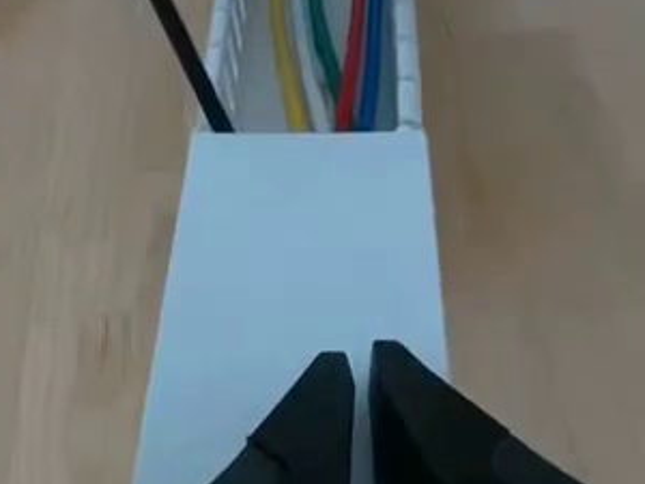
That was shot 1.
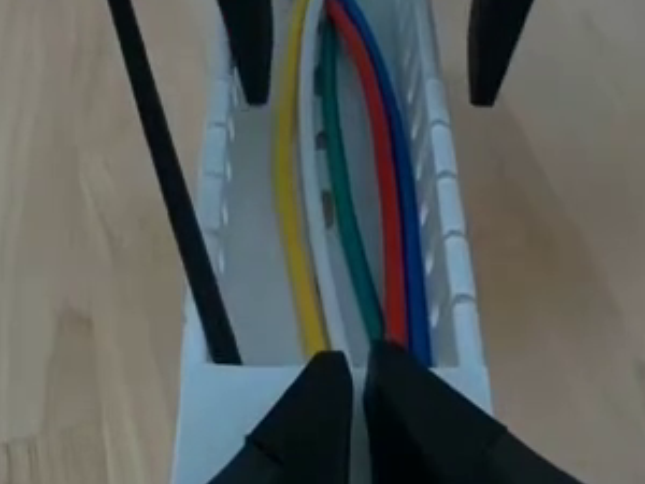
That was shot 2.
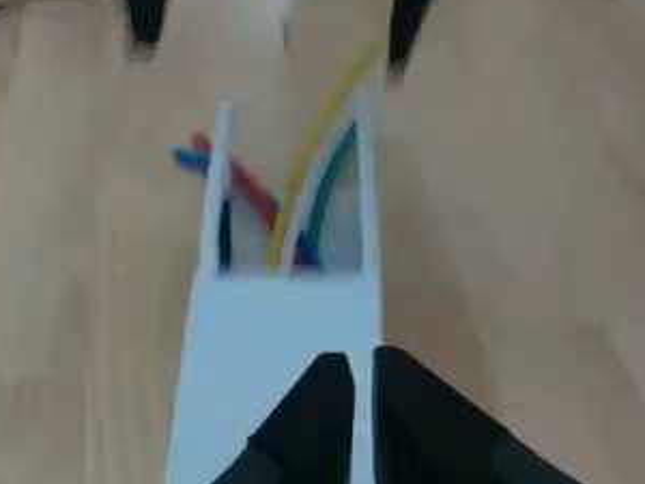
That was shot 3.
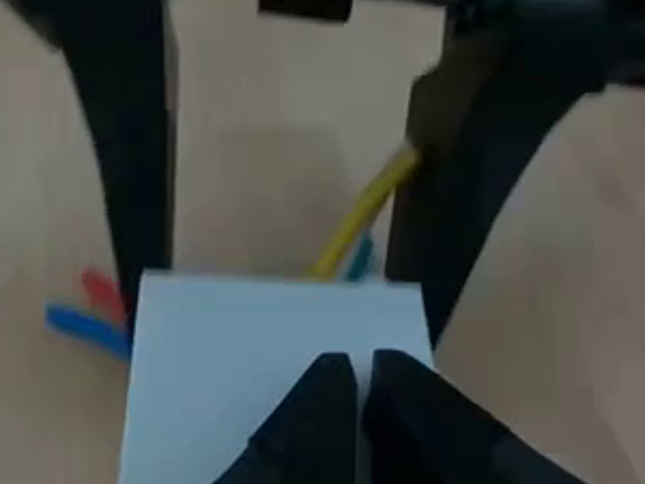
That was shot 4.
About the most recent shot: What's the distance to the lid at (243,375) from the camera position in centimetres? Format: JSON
{"answer_cm": 9.6}
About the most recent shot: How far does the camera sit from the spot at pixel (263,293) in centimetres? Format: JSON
{"answer_cm": 10.8}
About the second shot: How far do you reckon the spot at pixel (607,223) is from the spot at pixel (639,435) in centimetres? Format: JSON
{"answer_cm": 5.8}
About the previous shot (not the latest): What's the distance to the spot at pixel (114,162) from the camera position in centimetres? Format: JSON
{"answer_cm": 27.7}
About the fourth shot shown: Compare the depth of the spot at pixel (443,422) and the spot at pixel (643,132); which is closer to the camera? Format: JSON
{"answer": "spot at pixel (443,422)"}
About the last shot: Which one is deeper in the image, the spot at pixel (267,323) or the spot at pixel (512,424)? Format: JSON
{"answer": "spot at pixel (512,424)"}
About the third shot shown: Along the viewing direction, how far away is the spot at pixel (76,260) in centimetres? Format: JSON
{"answer_cm": 24.6}
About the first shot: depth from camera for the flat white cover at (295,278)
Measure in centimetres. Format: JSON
{"answer_cm": 12.1}
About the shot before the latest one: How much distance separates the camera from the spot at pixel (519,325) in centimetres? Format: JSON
{"answer_cm": 23.4}
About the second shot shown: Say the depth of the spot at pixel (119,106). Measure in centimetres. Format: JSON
{"answer_cm": 20.7}
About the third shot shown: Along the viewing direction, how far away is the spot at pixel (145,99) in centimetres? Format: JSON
{"answer_cm": 30.0}
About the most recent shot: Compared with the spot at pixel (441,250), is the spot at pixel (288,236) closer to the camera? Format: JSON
{"answer": false}
